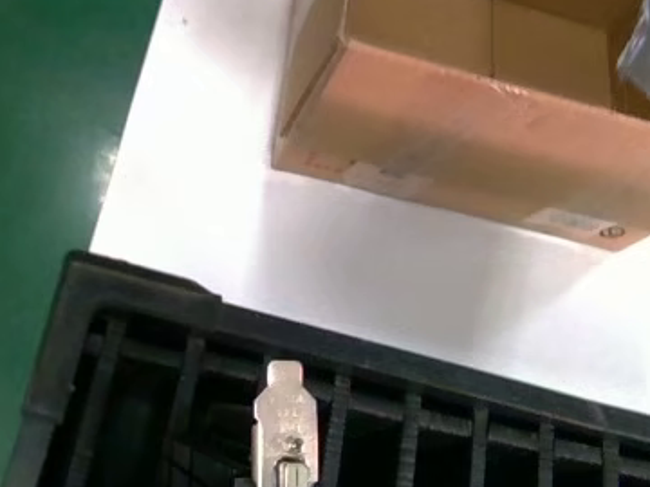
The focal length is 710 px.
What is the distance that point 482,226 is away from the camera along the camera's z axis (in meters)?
0.583

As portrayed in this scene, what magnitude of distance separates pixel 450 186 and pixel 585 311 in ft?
0.522

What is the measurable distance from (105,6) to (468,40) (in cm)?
94.2

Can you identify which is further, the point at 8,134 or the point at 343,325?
the point at 8,134

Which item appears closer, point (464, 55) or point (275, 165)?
point (275, 165)

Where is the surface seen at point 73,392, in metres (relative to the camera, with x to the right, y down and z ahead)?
(-0.119, 0.071, 0.325)

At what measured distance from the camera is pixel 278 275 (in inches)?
20.08

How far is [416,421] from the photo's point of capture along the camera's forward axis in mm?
379

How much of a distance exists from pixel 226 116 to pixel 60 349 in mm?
277

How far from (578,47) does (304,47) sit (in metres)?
0.317

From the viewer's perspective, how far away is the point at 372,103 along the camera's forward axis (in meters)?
0.445

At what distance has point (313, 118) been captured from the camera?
467 mm

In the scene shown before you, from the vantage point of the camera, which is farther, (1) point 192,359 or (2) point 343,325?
(2) point 343,325

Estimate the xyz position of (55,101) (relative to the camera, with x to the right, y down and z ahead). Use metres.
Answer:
(-0.493, -0.260, 1.247)

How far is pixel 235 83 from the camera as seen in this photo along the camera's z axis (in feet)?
1.814

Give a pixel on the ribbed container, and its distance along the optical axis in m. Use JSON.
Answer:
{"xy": [531, 473], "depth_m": 0.395}

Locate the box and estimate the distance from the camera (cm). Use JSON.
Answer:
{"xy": [477, 40], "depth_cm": 64.9}

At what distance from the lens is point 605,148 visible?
18.50 inches

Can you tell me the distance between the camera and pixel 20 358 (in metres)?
1.085
